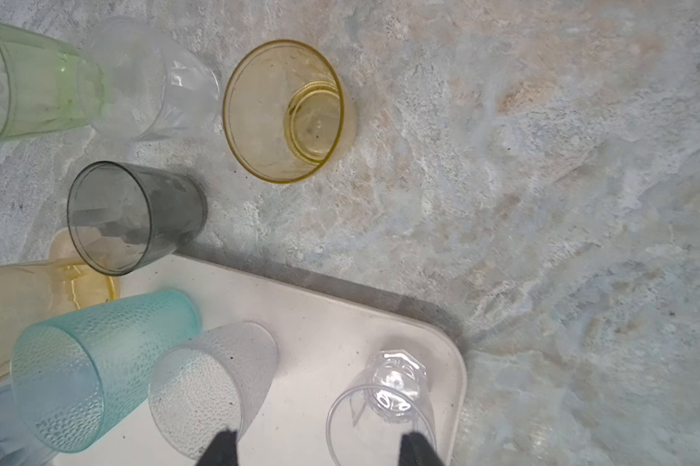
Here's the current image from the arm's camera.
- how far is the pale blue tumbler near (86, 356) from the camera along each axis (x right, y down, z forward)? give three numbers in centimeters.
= (-14.4, 7.7, 25.0)
